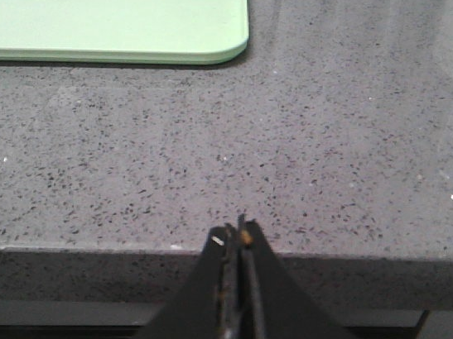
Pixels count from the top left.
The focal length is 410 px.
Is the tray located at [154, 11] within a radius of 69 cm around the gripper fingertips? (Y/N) Y
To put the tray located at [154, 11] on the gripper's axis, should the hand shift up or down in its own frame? up
